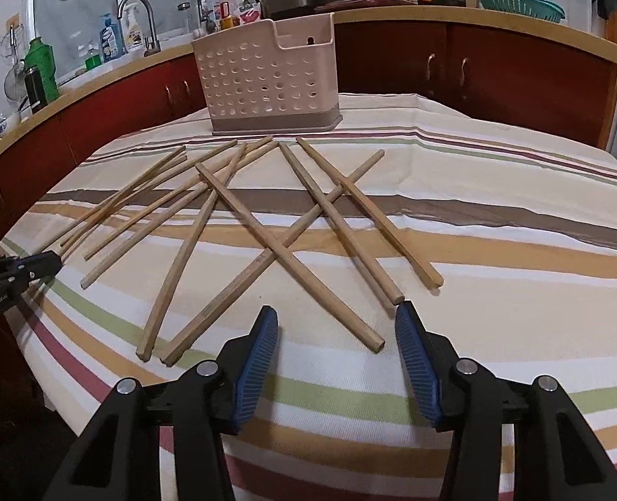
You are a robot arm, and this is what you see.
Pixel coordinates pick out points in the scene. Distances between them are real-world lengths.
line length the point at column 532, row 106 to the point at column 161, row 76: 101.5cm
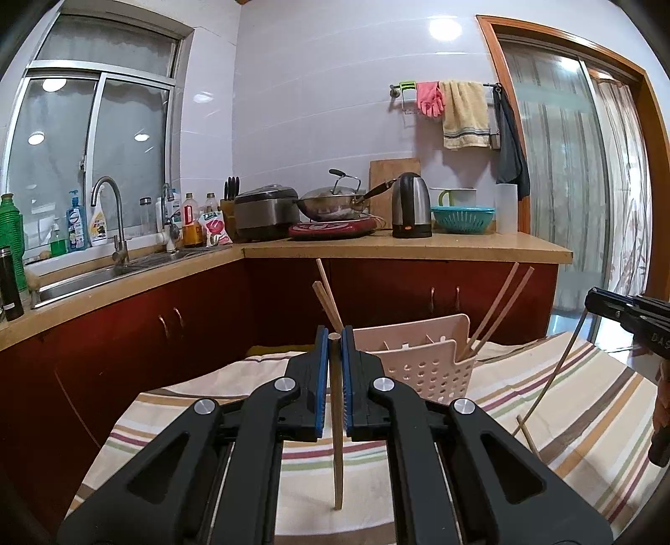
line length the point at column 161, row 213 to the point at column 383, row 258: 107.9cm
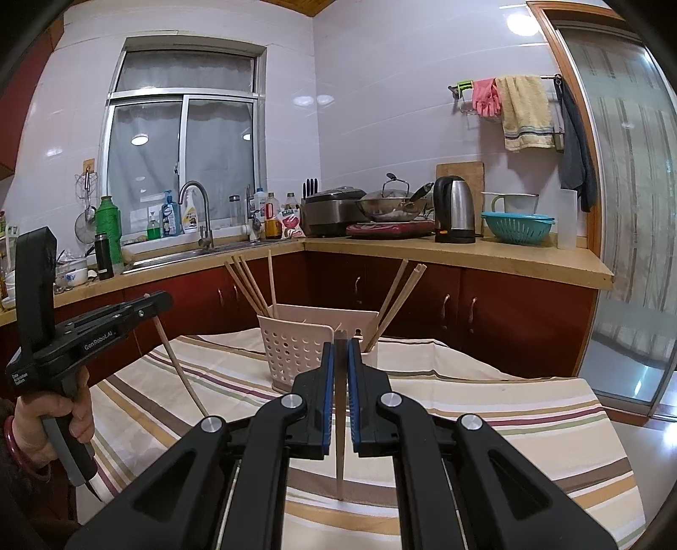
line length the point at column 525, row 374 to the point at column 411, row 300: 41.3cm
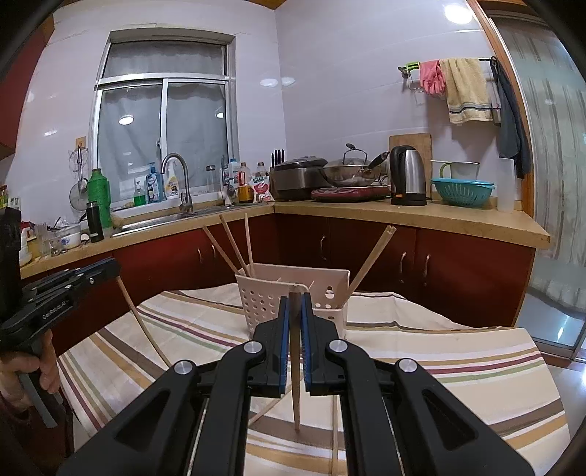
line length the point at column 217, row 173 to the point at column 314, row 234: 95.3cm
